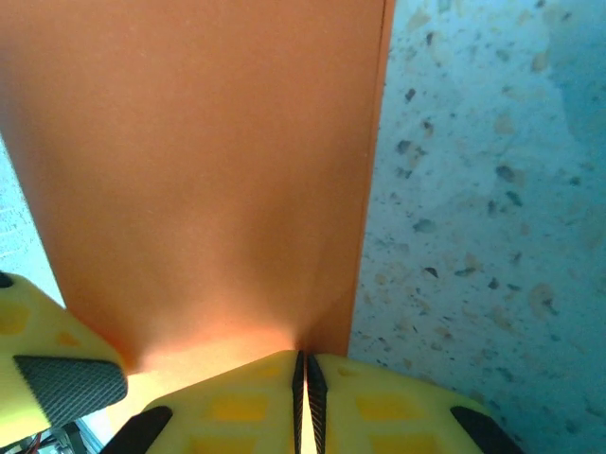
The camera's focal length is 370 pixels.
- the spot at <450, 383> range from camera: 0.07 m.
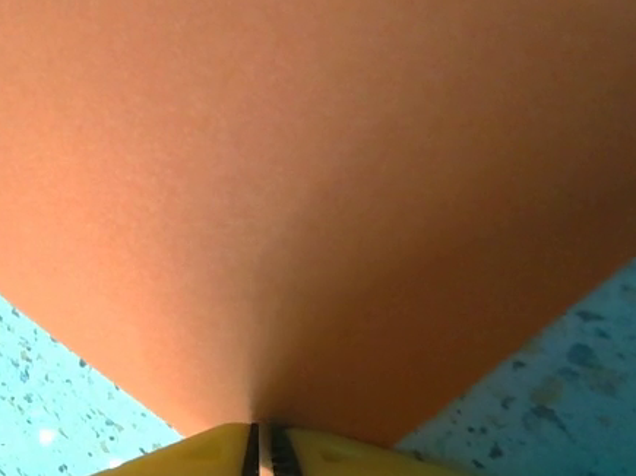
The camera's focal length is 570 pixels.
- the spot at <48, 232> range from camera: 0.09 m.
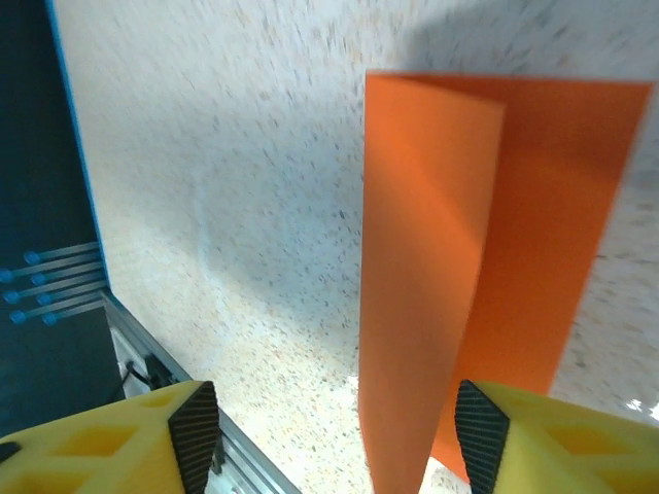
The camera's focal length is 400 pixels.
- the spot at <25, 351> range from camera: 0.66 m.
